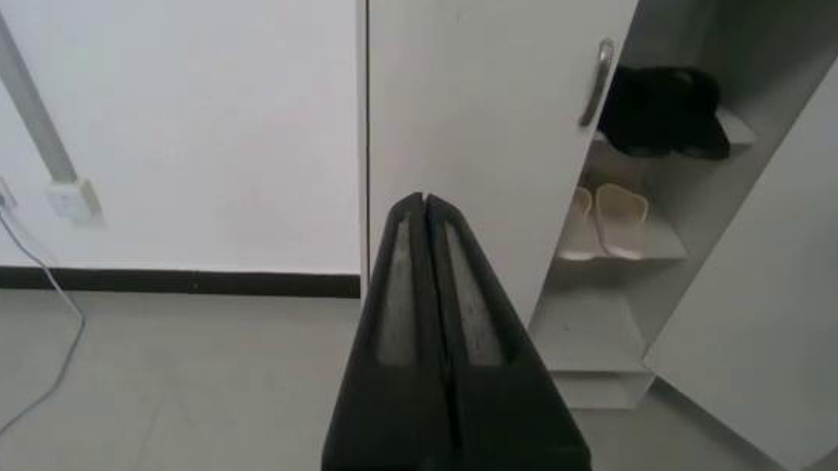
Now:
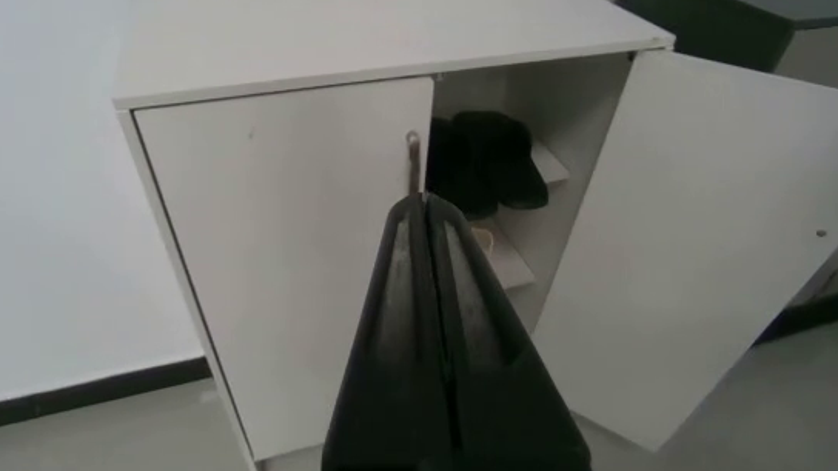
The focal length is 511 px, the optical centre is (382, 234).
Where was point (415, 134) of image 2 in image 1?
[609, 44]
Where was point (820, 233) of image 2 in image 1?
out of view
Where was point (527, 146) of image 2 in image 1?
[714, 102]
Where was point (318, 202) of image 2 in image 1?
[499, 101]
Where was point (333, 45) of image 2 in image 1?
out of view
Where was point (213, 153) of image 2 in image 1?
[422, 30]
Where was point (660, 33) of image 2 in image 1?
out of view
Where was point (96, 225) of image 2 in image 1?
[279, 131]
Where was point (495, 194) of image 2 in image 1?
[668, 141]
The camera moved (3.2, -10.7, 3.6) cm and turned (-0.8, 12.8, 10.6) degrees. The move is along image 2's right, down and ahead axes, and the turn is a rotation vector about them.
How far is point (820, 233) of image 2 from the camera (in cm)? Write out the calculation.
Match in image 1: out of view, so can't triangulate
Depth ~ 45.1 cm
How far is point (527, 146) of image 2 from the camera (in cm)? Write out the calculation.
Match in image 1: (714, 102)
Lens distortion: small
Without the rotation = (714, 102) rotated by (0.8, -12.8, -10.6) degrees = (545, 65)
Shift in y = 65 - 146 = -81 px
Pixels from centre = 65 - 234 = -169 px
Depth = (focal length * move down - pixels from centre * move ahead) / shift = (511 * (-10.7) - (-169) * 3.6) / (-81) = (-5467.7 - (-608.4)) / (-81) = -4859.3 / (-81) = 60.0 cm
